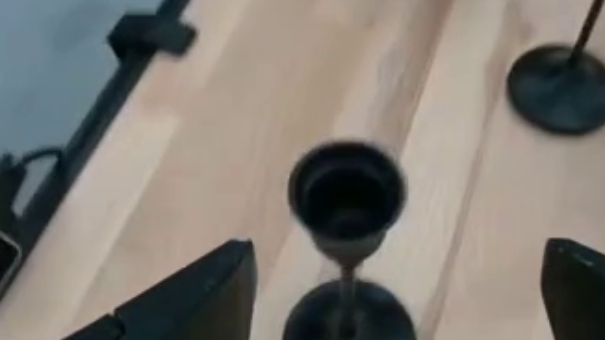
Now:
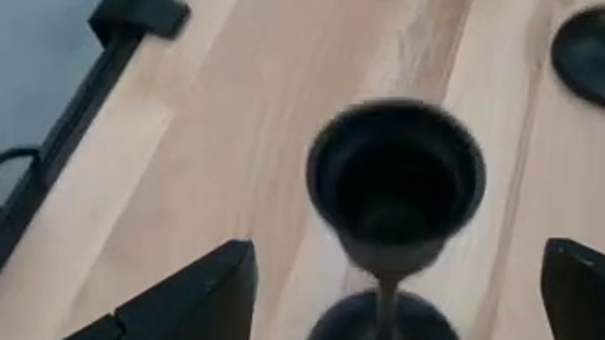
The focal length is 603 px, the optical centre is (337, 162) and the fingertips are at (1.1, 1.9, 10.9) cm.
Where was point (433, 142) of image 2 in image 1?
[375, 172]
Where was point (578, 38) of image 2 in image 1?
[528, 72]
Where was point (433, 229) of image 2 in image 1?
[373, 232]
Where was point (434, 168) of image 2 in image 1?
[377, 189]
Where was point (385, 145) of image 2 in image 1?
[342, 173]
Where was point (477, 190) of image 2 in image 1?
[400, 208]
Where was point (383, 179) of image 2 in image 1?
[341, 195]
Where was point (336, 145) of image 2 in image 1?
[309, 171]
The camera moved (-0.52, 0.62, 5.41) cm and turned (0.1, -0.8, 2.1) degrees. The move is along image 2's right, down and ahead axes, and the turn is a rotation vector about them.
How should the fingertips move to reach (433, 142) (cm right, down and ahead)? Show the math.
Match in image 1: (375, 172)
Lens distortion: small
Without the rotation = (375, 172) rotated by (-0.1, 0.8, -2.1) degrees = (384, 172)
Parallax in x = 384 - 433 = -49 px
Pixels from centre = 384 - 337 = 47 px
Depth = (focal length * move right - pixels from centre * move ahead) / parallax = (603 * (-0.52) - 47 * 5.41) / (-49) = (-313.56 - 254.27) / (-49) = -567.83 / (-49) = 11.6 cm
Right of the camera = (x - centre x) * depth / focal length = (433 - 337) * 11.6 / 603 = 1.8 cm
Down from the camera = (y - centre y) * depth / focal length = (142 - 162) * 11.6 / 603 = -0.4 cm
From the fingertips = (right, down, depth) - fingertips = (1.8, -0.4, 11.6) - (1.1, 1.9, 10.9) = (0.7, -2.3, 0.7) cm
Between the fingers? no
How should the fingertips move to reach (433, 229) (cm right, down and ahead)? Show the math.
Match in image 1: (373, 232)
Lens distortion: small
Without the rotation = (373, 232) rotated by (-0.1, 0.8, -2.1) degrees = (384, 232)
Parallax in x = 384 - 433 = -49 px
Pixels from centre = 384 - 337 = 47 px
Depth = (focal length * move right - pixels from centre * move ahead) / parallax = (603 * (-0.52) - 47 * 5.41) / (-49) = (-313.56 - 254.27) / (-49) = -567.83 / (-49) = 11.6 cm
Right of the camera = (x - centre x) * depth / focal length = (433 - 337) * 11.6 / 603 = 1.8 cm
Down from the camera = (y - centre y) * depth / focal length = (229 - 162) * 11.6 / 603 = 1.3 cm
From the fingertips = (right, down, depth) - fingertips = (1.8, 1.3, 11.6) - (1.1, 1.9, 10.9) = (0.7, -0.6, 0.7) cm
Between the fingers? maybe
